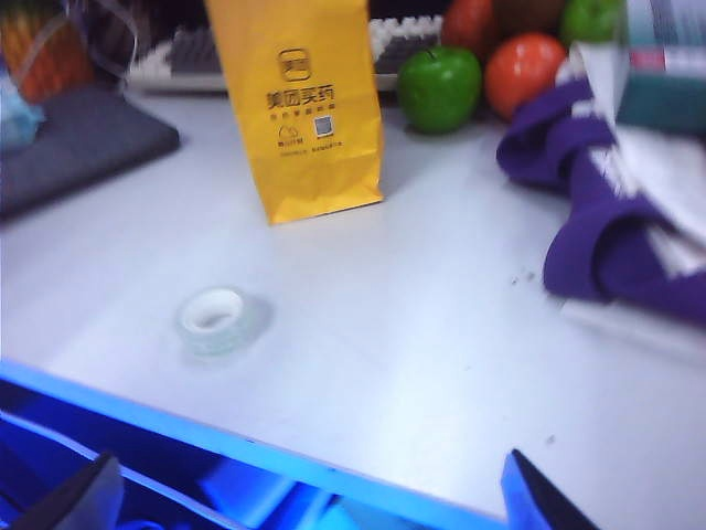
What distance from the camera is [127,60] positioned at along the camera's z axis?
29.35 inches

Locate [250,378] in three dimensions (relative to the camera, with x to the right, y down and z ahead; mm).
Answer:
(-60, 64, 279)

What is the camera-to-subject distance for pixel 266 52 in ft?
1.04

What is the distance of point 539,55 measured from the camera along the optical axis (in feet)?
1.43

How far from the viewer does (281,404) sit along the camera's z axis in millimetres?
262

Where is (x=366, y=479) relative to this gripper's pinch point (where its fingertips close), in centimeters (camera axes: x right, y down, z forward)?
(1.2, 5.9, 12.8)

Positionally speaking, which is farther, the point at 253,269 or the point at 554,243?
the point at 253,269

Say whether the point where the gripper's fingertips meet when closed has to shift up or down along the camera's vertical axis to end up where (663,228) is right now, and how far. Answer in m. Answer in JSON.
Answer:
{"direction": "up", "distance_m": 0.056}

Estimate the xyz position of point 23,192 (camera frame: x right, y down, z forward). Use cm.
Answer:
(-30.4, -6.4, 45.6)

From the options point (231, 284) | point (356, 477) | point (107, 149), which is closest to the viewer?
point (356, 477)

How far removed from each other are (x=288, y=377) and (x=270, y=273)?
97 millimetres

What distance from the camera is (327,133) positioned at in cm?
36.0

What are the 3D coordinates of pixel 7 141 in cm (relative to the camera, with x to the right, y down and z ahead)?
(-37.9, -13.0, 54.0)

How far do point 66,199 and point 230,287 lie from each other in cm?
24.5

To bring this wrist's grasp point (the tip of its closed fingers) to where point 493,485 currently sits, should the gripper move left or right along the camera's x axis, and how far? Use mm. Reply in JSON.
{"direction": "right", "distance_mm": 66}

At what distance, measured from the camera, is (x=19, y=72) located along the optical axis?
661mm

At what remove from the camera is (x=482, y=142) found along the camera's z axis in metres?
0.47

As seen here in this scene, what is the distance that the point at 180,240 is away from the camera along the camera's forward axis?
0.40 meters

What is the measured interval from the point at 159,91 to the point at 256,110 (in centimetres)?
42.6

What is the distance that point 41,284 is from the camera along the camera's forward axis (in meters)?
0.38

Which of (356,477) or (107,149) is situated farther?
(107,149)

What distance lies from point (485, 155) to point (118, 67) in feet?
1.91

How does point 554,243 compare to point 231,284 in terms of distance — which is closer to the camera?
point 554,243

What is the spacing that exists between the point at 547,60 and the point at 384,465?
369 millimetres

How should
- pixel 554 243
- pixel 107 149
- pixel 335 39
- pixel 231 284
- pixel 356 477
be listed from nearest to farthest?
pixel 356 477 < pixel 554 243 < pixel 335 39 < pixel 231 284 < pixel 107 149

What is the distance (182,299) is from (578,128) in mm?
286

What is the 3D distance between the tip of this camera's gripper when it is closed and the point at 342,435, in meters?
0.15
